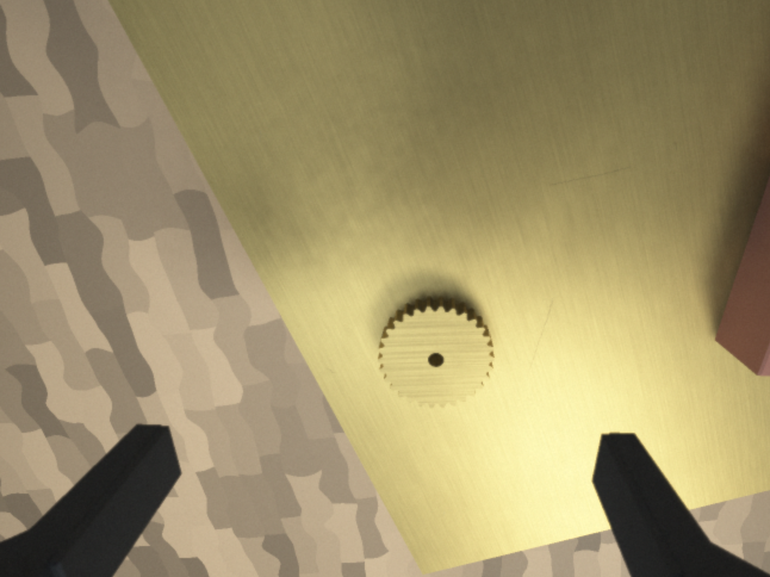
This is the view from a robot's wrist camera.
Please find the distance between the gear at column 435, row 335 and the gripper's fingertips.
3.0 inches
The spot at pixel column 677, row 398 on the left side of the tool? Yes or no?
no
how far forward must the claw go to be level with the spot at pixel column 677, row 398
3.3 inches
Is the spot at pixel column 702, row 124 at a distance of less than 10 inches from the tips of the gripper fingers? Yes or no?
yes
